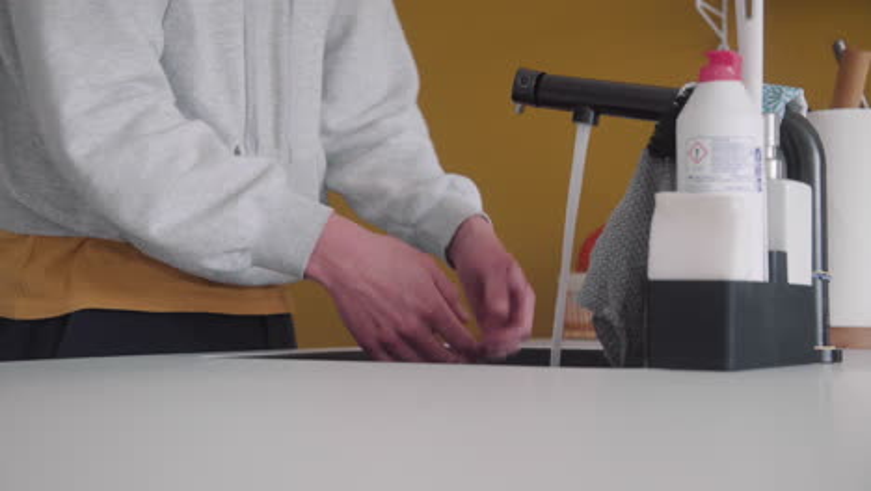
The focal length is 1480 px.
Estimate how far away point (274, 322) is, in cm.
186.6
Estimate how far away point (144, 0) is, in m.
1.606
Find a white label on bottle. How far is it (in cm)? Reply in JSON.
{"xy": [723, 164], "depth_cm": 130.0}
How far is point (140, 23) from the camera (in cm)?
159.4
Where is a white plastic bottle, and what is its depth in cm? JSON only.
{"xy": [721, 132], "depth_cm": 131.0}
